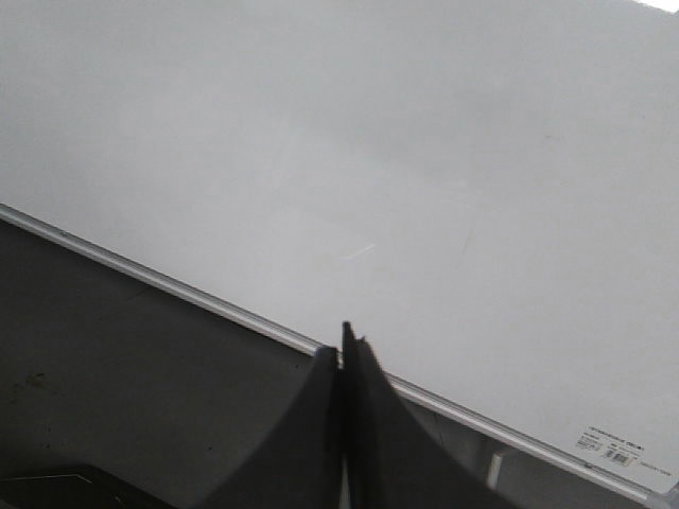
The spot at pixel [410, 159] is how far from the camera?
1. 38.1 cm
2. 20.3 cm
1
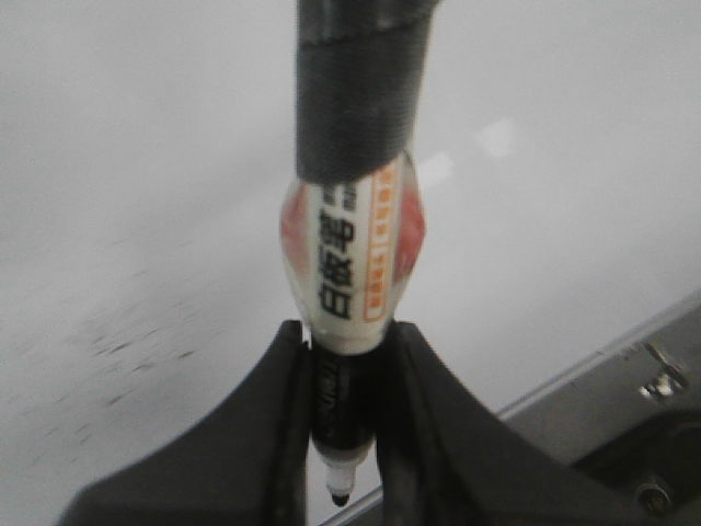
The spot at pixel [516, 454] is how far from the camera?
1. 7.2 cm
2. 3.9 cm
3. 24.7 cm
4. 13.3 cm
1
